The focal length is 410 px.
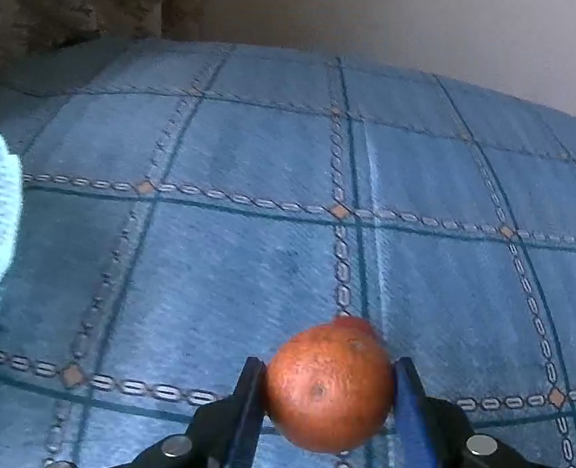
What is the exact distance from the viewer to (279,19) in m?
0.99

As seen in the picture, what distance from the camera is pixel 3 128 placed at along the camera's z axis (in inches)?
11.09

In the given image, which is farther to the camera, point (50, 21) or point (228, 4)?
point (228, 4)

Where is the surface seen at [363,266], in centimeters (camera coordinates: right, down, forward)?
(4.3, 1.8, 23.2)

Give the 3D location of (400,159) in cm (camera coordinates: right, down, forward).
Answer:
(8.8, -6.0, 31.1)

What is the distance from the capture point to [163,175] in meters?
0.26

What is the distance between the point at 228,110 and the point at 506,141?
0.886 feet

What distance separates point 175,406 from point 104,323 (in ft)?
0.18

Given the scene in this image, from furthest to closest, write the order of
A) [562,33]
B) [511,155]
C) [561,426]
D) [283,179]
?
[562,33] > [511,155] > [283,179] > [561,426]

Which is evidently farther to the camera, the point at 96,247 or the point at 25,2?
the point at 25,2

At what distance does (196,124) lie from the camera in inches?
11.99

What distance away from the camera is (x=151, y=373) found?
0.559ft

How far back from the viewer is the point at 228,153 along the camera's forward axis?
285 millimetres

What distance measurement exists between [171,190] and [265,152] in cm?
7.6

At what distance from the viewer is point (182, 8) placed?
92.5 centimetres

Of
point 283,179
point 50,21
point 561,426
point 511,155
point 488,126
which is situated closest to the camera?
point 561,426

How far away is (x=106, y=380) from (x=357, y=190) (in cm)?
19.7

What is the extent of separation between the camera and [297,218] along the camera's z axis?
252 mm

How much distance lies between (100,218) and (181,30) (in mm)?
929

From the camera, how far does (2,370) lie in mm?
156

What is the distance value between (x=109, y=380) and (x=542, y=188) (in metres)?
0.36

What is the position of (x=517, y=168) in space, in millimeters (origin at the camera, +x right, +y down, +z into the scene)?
(207, -64, 328)

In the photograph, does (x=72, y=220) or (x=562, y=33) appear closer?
(x=72, y=220)
